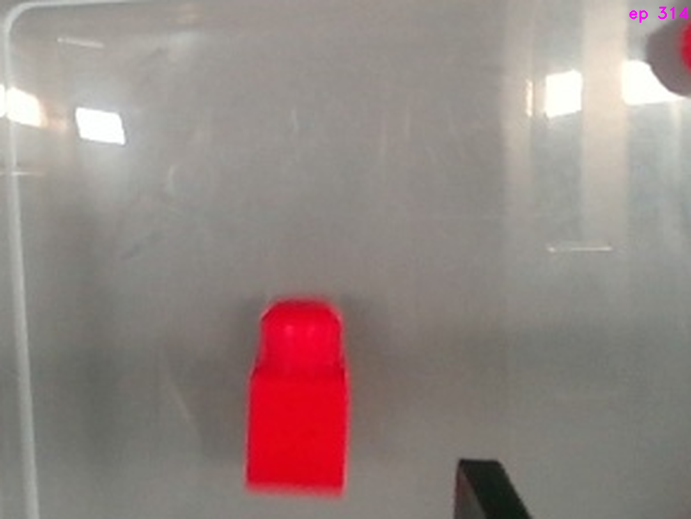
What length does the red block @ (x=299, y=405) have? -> 6.0 centimeters
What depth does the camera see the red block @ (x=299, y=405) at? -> 27.4 centimeters
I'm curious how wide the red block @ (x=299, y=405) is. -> 3.1 centimeters
